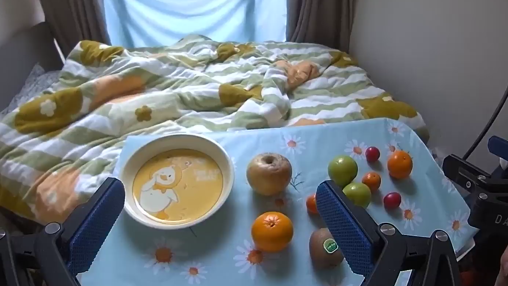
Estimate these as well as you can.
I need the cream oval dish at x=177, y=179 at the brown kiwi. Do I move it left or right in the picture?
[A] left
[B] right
[B]

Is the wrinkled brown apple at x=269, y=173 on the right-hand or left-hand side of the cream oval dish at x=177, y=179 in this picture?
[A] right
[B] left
[A]

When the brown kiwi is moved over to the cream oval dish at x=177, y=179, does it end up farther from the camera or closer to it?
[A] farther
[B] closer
[A]

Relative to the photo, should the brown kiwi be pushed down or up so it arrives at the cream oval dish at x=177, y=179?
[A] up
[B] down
[A]

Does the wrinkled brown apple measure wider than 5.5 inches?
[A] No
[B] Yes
[A]

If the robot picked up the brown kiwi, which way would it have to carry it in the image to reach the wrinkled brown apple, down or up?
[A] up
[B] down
[A]

